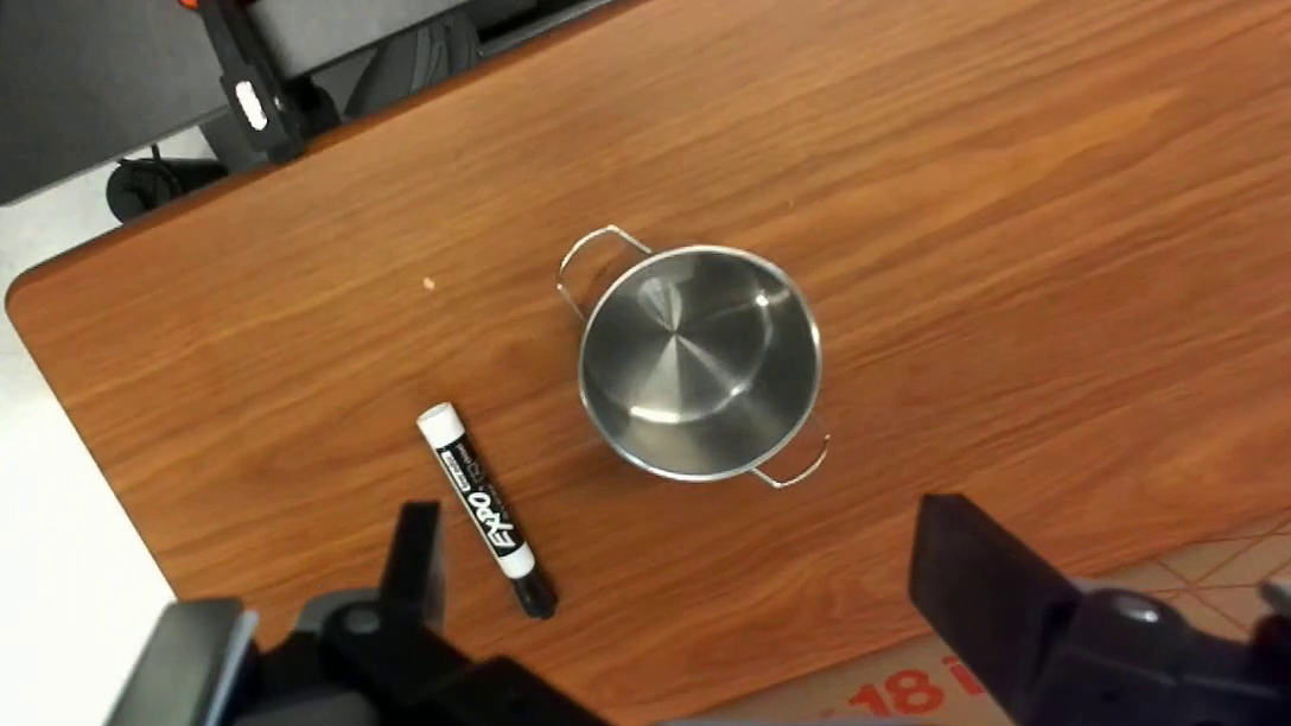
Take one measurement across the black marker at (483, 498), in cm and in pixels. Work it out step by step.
Actual size ~ 12.2 cm
Edge pixels: (431, 407), (549, 615)
Size in pixels = sqrt((549 - 431)**2 + (615 - 407)**2) = 239 px
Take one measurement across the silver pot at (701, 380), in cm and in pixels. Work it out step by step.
Actual size ~ 10.8 cm
Edge pixels: (579, 348), (821, 368)
Size in pixels = sqrt((821 - 579)**2 + (368 - 348)**2) = 243 px
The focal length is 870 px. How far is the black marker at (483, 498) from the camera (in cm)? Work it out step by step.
Depth = focal length * actual size / size in pixels = 870 * 12.2 / 239 = 44.4 cm
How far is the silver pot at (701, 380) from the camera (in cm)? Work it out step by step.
Depth = focal length * actual size / size in pixels = 870 * 10.8 / 243 = 38.7 cm
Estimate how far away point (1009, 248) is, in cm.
39.2
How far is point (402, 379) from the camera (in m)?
0.41
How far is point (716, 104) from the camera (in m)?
0.38
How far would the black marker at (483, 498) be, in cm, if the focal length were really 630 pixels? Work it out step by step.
Depth = focal length * actual size / size in pixels = 630 * 12.2 / 239 = 32.2 cm
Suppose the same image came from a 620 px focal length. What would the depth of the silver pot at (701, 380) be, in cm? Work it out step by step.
Depth = focal length * actual size / size in pixels = 620 * 10.8 / 243 = 27.6 cm
